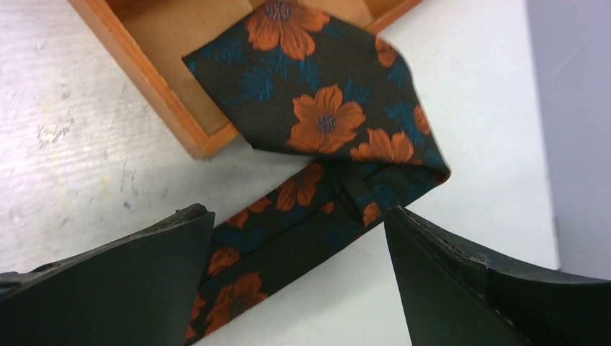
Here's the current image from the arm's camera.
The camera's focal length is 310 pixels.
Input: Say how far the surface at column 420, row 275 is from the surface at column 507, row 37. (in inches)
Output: approx. 12.4 inches
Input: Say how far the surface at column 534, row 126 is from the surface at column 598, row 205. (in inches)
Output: approx. 5.5 inches
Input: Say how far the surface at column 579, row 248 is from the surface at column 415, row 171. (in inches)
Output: approx. 12.9 inches
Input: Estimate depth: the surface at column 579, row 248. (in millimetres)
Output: approx. 396 millimetres
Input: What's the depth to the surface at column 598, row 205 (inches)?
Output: approx. 14.5 inches
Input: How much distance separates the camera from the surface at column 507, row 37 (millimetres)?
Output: approx. 312 millimetres
